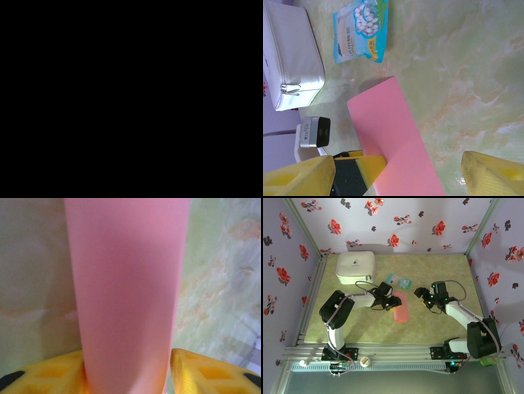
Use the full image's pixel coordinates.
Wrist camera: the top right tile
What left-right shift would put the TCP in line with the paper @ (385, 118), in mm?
Left 14 mm
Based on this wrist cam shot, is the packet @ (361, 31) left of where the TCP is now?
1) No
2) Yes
2) Yes
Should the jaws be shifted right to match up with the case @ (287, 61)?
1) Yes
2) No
2) No
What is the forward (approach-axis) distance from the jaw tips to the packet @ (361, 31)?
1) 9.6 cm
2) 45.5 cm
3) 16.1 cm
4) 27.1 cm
3) 16.1 cm
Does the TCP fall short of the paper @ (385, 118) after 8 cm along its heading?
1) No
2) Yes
2) Yes
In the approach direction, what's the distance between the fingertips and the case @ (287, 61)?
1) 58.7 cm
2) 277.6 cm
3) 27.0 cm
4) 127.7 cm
3) 27.0 cm
